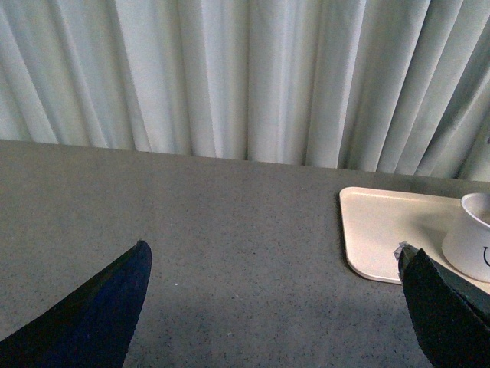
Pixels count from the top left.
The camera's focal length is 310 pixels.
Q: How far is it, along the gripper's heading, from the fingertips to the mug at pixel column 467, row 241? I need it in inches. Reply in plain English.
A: In the pointing direction, the distance still to close between the jaws and the mug at pixel column 467, row 241 is 9.1 inches.
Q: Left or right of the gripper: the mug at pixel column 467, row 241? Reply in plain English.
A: For alignment with the mug at pixel column 467, row 241, the direction of travel is right.
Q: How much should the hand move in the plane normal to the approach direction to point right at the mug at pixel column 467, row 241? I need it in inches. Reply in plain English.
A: To line the gripper up with the mug at pixel column 467, row 241 in its own frame, it should move 11.2 inches right and 7.4 inches down.
